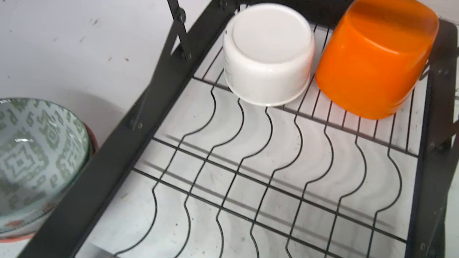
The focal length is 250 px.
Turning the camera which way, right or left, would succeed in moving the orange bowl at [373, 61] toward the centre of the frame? right
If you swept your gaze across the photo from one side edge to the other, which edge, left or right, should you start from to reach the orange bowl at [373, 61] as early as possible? right
